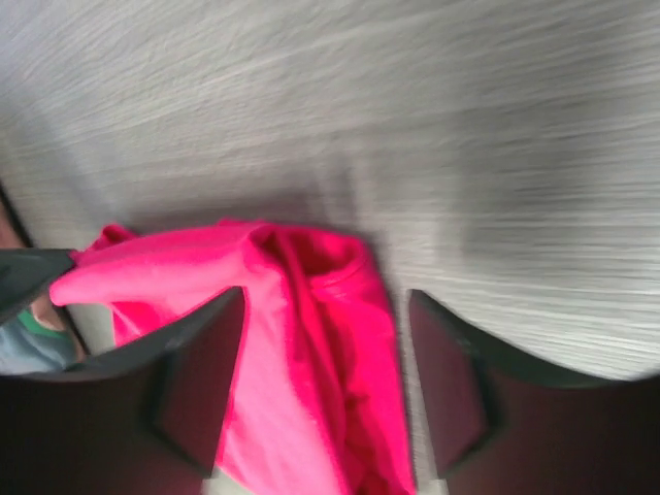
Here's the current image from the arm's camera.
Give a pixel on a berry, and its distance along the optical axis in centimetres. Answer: Can't see any berry
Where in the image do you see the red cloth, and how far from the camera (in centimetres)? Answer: <310, 361>, 19 centimeters
